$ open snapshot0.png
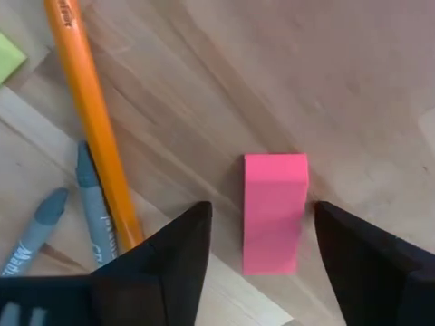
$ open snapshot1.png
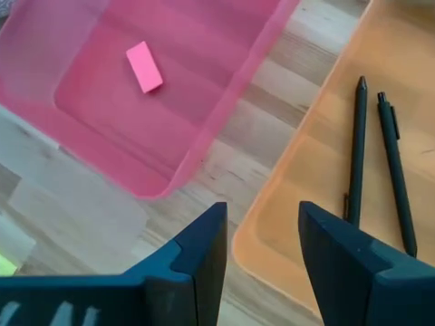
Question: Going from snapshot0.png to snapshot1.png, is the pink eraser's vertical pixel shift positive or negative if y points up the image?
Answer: positive

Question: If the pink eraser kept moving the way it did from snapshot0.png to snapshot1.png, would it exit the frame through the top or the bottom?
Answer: the top

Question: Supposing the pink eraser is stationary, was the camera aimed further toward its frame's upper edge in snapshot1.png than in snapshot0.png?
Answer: no

